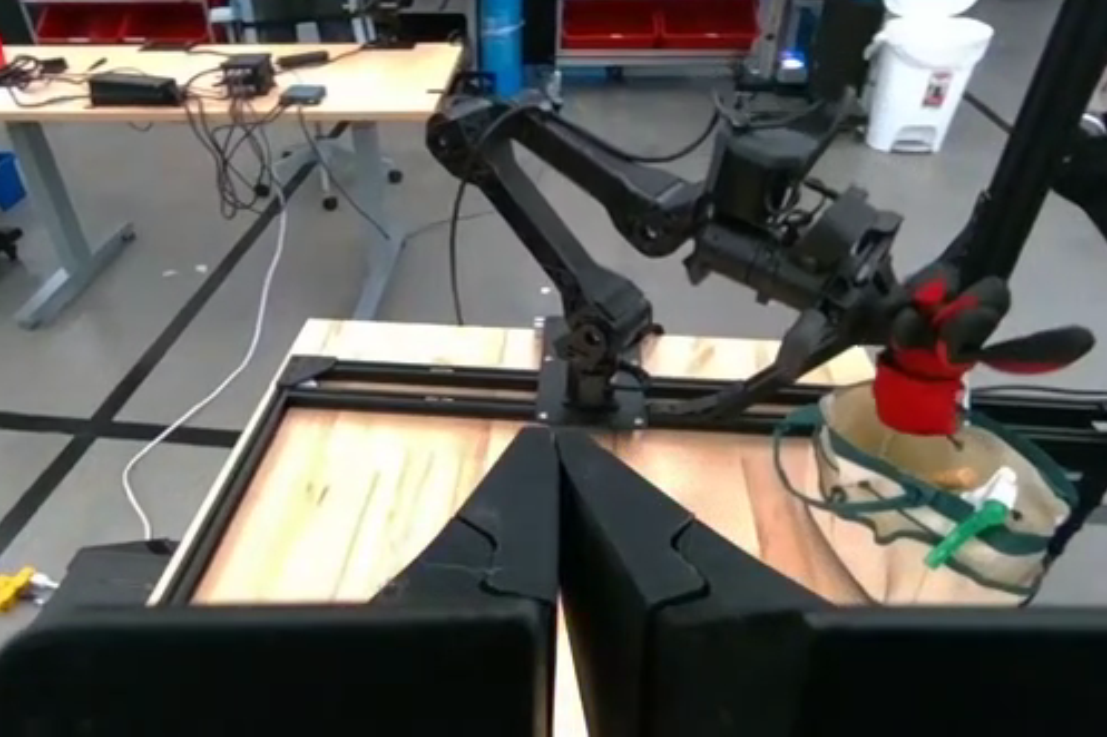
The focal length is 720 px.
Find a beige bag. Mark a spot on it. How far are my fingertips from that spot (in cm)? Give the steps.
Where the fingertips would meet: at (556, 468), depth ≈ 11.0 cm
Beige bag: at (896, 477), depth ≈ 58.0 cm
Forward = object depth − fingertip depth = 58.0 − 11.0 = 47.0 cm
Right of the fingertips ≈ 32.0 cm
Down from the fingertips ≈ 9.0 cm
Distance = √(forward² + right² + down²) = √(47.0² + 32.0² + 9.0²) = 57.6 cm
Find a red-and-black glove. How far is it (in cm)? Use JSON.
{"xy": [952, 317], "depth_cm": 54.1}
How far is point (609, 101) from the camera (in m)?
4.274
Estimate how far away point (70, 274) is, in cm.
275.1
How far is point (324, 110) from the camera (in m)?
2.002
